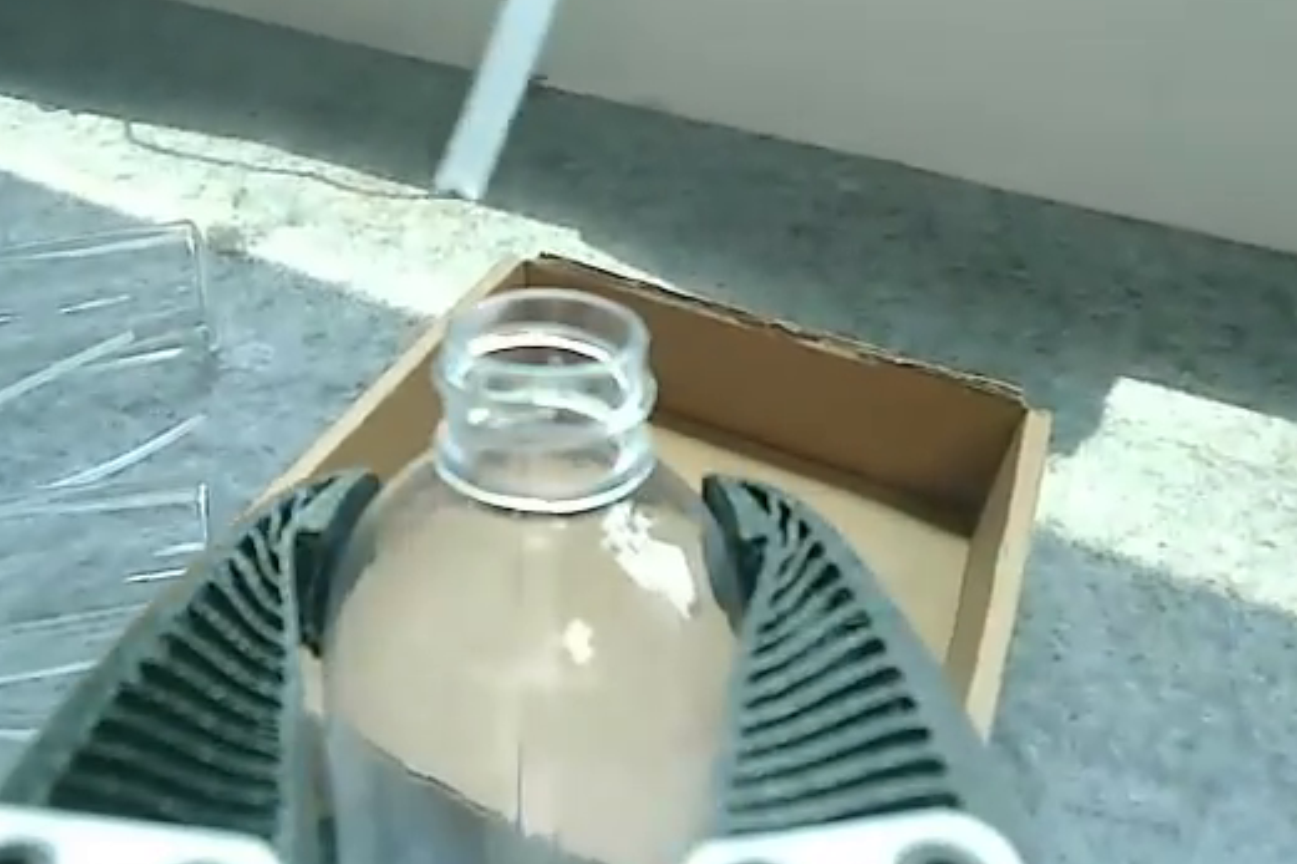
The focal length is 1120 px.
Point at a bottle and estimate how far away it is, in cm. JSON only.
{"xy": [529, 653], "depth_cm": 9.5}
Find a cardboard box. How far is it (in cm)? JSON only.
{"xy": [922, 459], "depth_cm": 30.1}
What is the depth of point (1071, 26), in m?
0.416
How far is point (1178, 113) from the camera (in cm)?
41.6
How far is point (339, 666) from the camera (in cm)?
10.1
